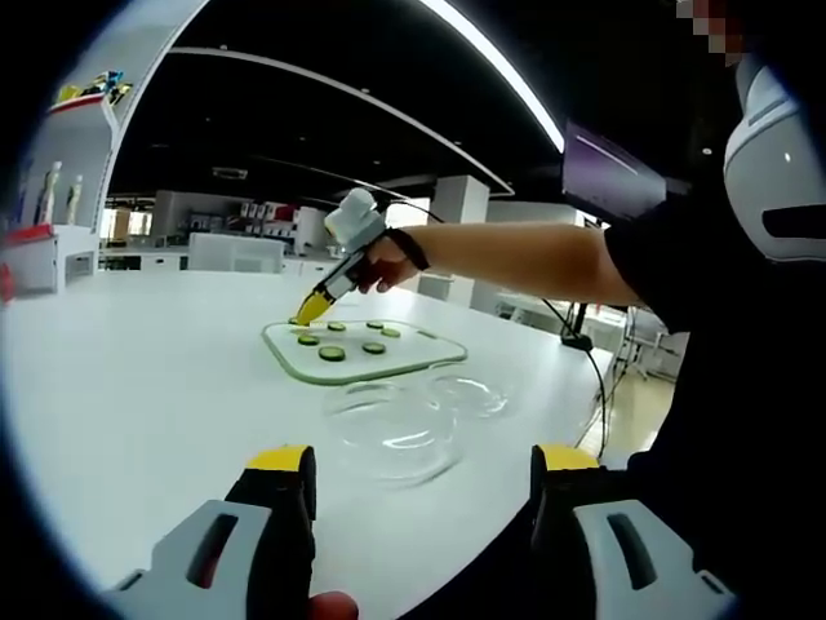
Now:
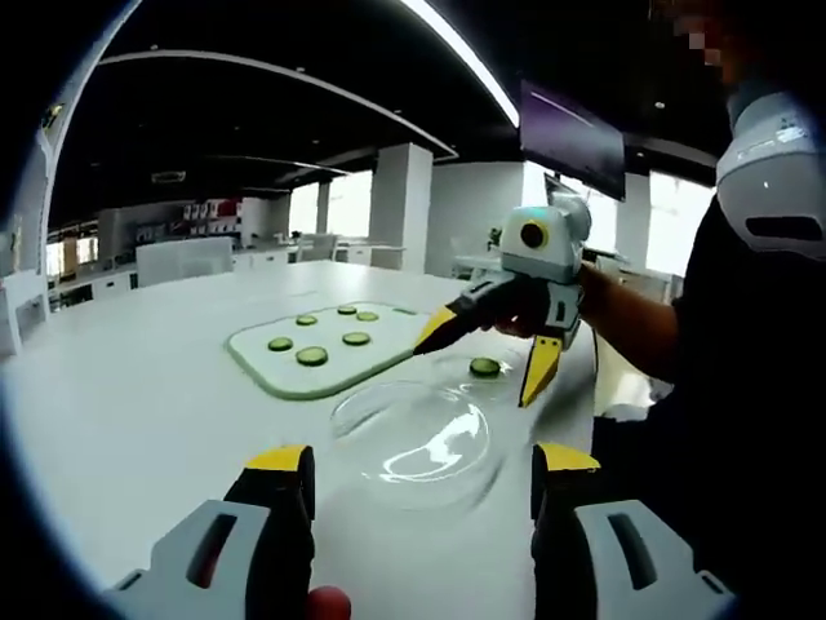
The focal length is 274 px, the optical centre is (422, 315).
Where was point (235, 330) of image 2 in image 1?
[272, 322]
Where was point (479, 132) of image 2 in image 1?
[535, 171]
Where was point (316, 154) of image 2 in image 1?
[377, 175]
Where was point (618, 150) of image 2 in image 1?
[660, 198]
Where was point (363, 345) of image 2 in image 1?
[379, 353]
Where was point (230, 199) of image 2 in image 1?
[288, 205]
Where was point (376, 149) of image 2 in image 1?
[435, 177]
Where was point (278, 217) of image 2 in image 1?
hidden
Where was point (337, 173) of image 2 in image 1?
[395, 196]
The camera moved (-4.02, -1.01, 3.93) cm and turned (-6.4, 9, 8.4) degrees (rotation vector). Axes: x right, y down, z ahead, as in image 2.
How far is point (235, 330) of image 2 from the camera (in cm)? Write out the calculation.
Match in image 1: (272, 322)
Lens distortion: too large to triangulate
Depth ≈ 32.0 cm
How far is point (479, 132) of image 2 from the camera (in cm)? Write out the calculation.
Match in image 1: (535, 171)
Lens distortion: too large to triangulate
Depth ≈ 362.1 cm
